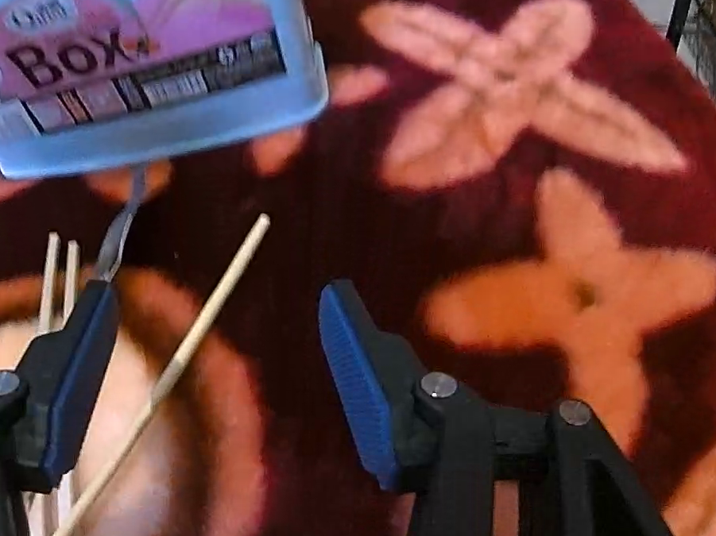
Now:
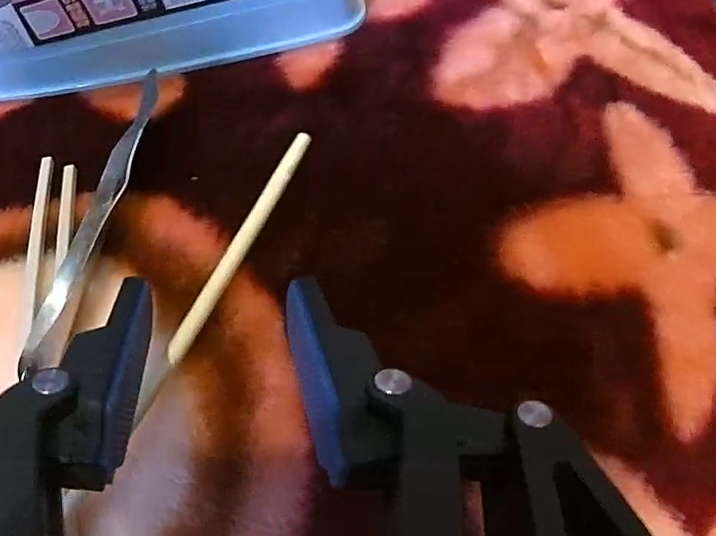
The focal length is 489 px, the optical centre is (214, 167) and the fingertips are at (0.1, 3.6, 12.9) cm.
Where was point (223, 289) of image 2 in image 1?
[197, 346]
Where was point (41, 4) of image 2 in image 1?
[45, 101]
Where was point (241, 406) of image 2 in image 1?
[207, 439]
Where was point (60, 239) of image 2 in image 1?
[66, 305]
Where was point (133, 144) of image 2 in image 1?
[126, 224]
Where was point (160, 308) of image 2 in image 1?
[146, 363]
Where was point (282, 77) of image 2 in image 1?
[253, 162]
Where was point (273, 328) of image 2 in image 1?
[234, 378]
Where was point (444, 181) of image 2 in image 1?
[383, 255]
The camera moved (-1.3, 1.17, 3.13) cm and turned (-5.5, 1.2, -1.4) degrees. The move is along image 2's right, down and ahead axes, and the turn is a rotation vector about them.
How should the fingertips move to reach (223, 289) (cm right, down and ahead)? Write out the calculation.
In image 1: (197, 346)
Lens distortion: small
With the camera's turn undone = (197, 346) rotated by (5.5, -1.2, 1.4) degrees = (184, 294)
Disparity in x = 184 - 223 = -39 px
Pixels from centre = 184 - 214 = -30 px
Depth = (focal length * move right - pixels from centre * move ahead) / disparity = (489 * (-1.3) - (-30) * 3.13) / (-39) = (-635.7 - (-93.9)) / (-39) = -541.8 / (-39) = 13.9 cm
Right of the camera = (x - centre x) * depth / focal length = (223 - 214) * 13.9 / 489 = 0.3 cm
Down from the camera = (y - centre y) * depth / focal length = (289 - 167) * 13.9 / 489 = 3.5 cm
Offset = (right, down, depth) - fingertips = (0.3, 3.5, 13.9) - (0.1, 3.6, 12.9) = (0.2, -0.1, 1.0) cm
If I closed now, would that point be between the fingertips? maybe
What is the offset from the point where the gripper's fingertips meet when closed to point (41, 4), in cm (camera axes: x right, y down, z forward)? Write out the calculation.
In image 1: (45, 101)
Lens distortion: too large to triangulate
Depth by eye ~ 17.7 cm
Right of the camera ~ -6.8 cm
Down from the camera ~ -6.5 cm
Offset = (right, down, depth) - fingertips = (-6.8, -6.5, 17.7) - (0.1, 3.6, 12.9) = (-6.9, -10.1, 4.8) cm
If I closed now, would that point be between the fingertips? no
